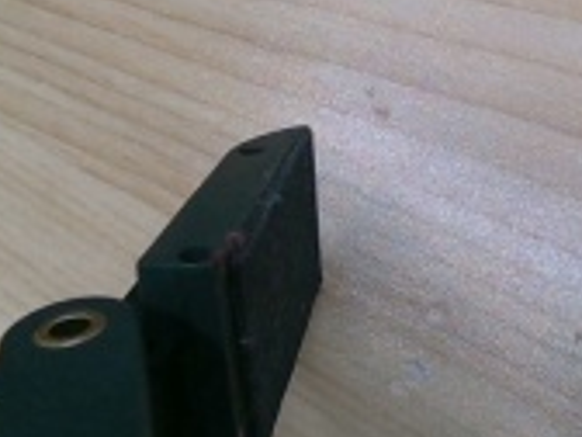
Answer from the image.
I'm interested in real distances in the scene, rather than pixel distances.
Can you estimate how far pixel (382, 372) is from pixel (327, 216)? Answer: Approx. 1.0 inches.
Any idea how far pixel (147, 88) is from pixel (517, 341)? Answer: Approx. 3.0 inches.
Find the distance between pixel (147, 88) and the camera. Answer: Approx. 5.4 inches.
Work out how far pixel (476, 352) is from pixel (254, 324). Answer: Approx. 1.8 inches.
